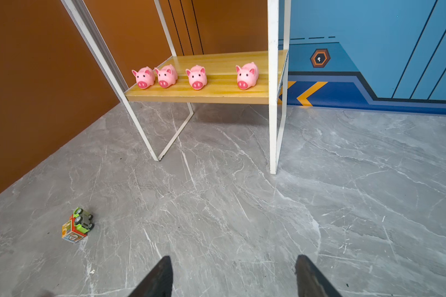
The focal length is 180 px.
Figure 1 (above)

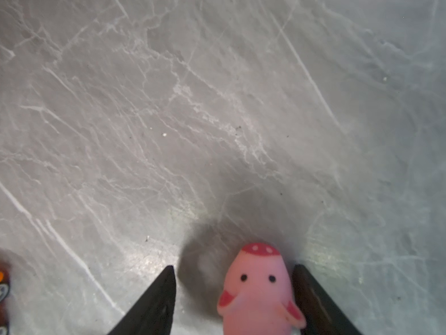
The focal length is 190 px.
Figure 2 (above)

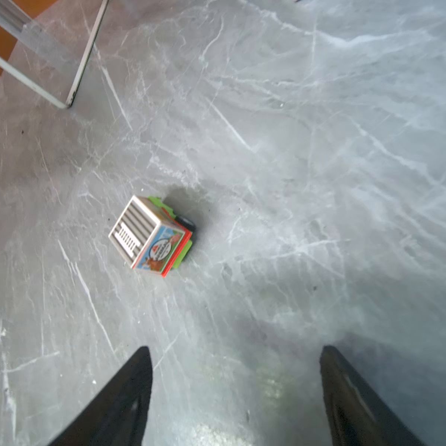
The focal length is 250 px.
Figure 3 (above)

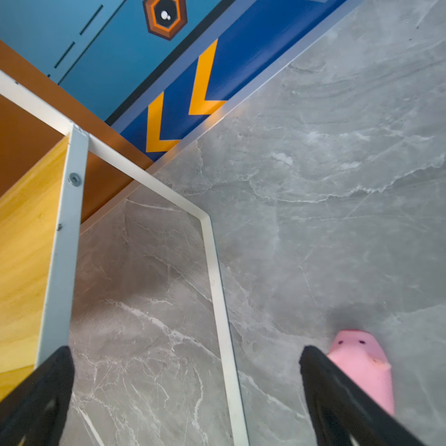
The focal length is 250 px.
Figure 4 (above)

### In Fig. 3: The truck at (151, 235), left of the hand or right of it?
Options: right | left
left

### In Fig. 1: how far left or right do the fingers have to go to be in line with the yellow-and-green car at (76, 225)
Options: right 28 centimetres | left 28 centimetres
left 28 centimetres

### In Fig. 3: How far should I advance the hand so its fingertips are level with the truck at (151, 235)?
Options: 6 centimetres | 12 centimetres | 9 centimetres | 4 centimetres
4 centimetres

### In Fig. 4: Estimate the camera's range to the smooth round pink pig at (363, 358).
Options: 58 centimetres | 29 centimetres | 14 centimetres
14 centimetres

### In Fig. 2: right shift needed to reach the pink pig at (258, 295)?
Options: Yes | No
Yes

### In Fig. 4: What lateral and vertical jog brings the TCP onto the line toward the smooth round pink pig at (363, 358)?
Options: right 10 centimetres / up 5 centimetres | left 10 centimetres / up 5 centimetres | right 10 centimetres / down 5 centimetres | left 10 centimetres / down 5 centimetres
right 10 centimetres / down 5 centimetres

